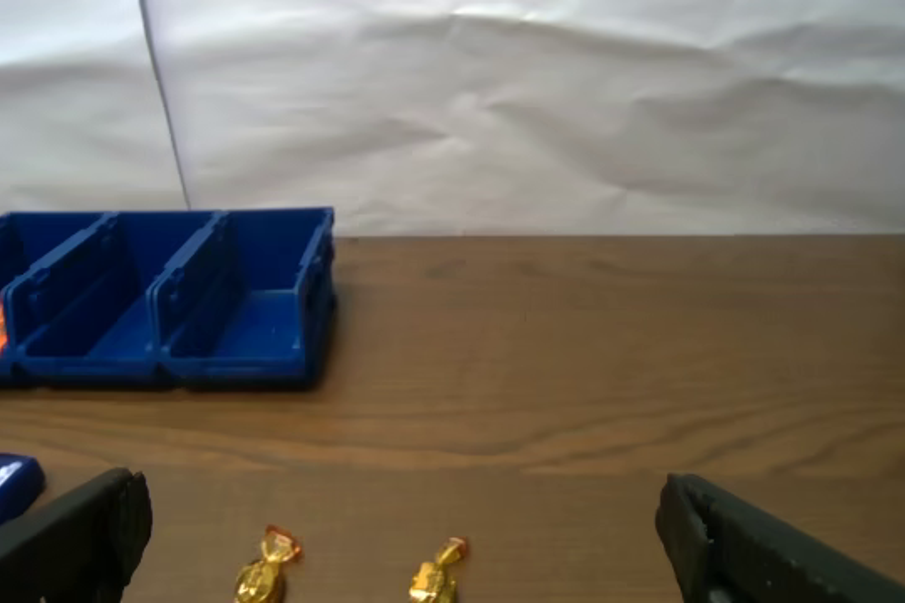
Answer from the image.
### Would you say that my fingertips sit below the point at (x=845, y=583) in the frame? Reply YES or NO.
NO

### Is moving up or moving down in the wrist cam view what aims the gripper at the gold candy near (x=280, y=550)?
down

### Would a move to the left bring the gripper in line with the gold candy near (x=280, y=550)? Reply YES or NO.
YES

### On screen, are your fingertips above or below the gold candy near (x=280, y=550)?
above

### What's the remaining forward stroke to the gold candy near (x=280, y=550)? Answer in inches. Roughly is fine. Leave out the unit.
4

